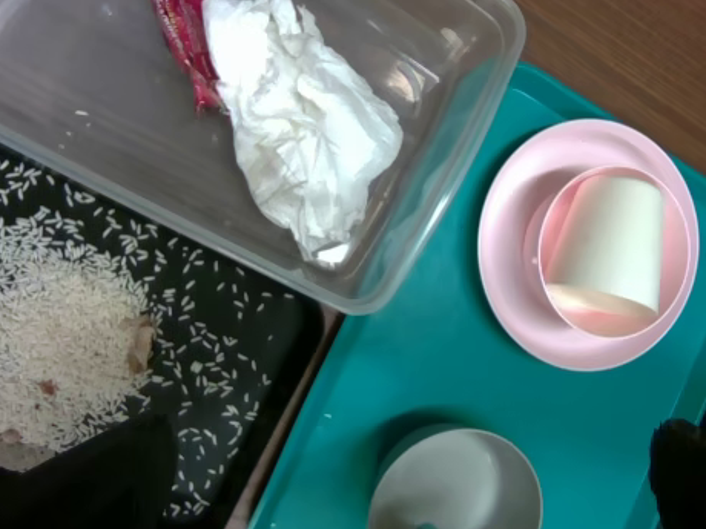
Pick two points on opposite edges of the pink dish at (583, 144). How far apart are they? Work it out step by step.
Actual size ≈ 18.8 cm
Opposite edges: (589, 120), (589, 370)
Size in the image = 370 - 120 = 250 px
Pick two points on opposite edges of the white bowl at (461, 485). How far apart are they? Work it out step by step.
Actual size ≈ 11.1 cm
Opposite edges: (379, 481), (537, 481)
Size in the image = 537 - 379 = 158 px
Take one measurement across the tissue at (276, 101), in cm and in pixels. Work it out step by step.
Actual size ≈ 14.1 cm
Opposite edges: (203, 14), (365, 206)
Size in the image = √((365 - 203)² + (206 - 14)²) = 251 px
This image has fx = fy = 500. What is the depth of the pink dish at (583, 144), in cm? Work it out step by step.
Depth = focal length · actual size / size in the image = 500 · 18.8 / 250 = 37.6 cm
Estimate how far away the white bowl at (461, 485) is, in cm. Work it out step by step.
Depth = focal length · actual size / size in the image = 500 · 11.1 / 158 = 35.1 cm
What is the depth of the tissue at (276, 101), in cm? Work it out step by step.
Depth = focal length · actual size / size in the image = 500 · 14.1 / 251 = 28.1 cm
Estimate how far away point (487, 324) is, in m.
0.372
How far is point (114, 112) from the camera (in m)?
0.303
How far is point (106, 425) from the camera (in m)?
0.308
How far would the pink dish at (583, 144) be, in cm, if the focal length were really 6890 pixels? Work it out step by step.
Depth = focal length · actual size / size in the image = 6890 · 18.8 / 250 = 518.1 cm
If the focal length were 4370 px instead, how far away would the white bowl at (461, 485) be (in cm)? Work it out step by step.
Depth = focal length · actual size / size in the image = 4370 · 11.1 / 158 = 307.0 cm
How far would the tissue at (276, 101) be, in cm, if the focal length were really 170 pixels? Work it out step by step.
Depth = focal length · actual size / size in the image = 170 · 14.1 / 251 = 9.5 cm
